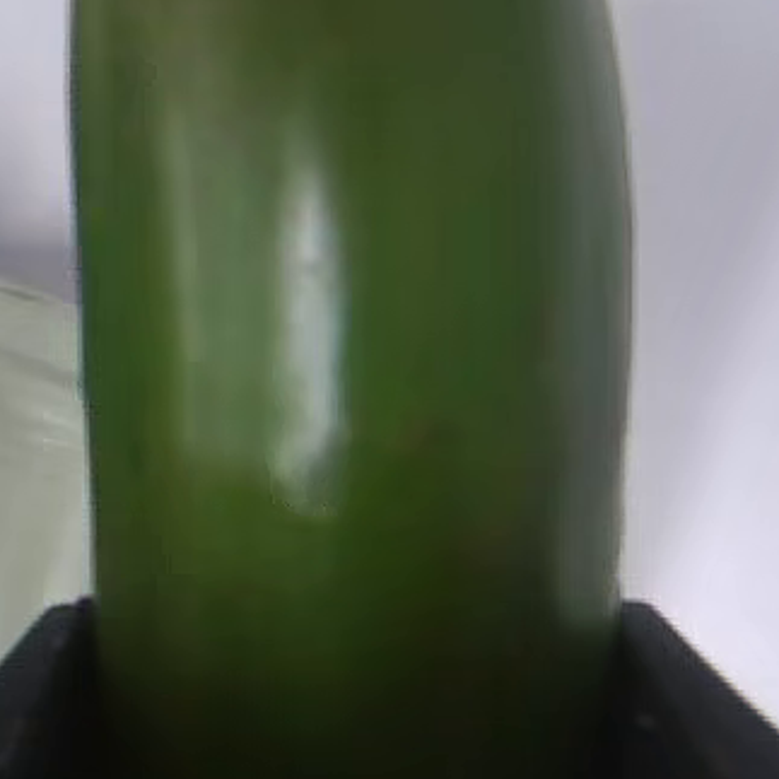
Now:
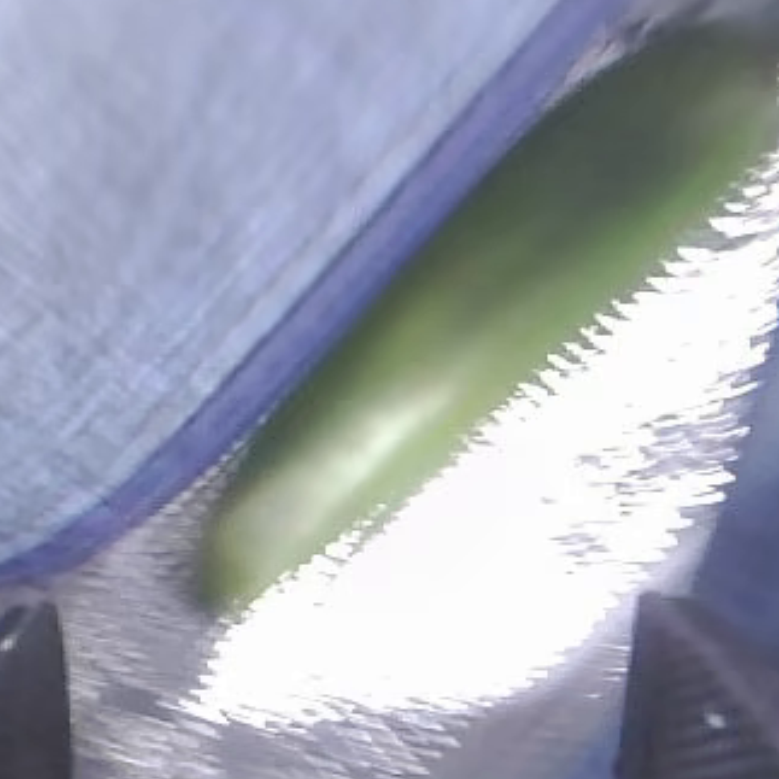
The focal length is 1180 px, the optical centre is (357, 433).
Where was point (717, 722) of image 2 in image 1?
on the gripper
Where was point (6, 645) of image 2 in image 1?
on the gripper
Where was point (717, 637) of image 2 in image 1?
on the gripper
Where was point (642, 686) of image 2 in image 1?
on the gripper
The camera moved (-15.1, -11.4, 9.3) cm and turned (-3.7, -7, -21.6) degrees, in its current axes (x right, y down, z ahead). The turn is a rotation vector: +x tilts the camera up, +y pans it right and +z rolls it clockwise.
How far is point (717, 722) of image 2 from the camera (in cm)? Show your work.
Same point in image 1: it moves with the camera, so can't triangulate
Depth ≈ 9.6 cm
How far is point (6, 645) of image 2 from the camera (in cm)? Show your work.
Same point in image 1: it moves with the camera, so can't triangulate
Depth ≈ 10.4 cm
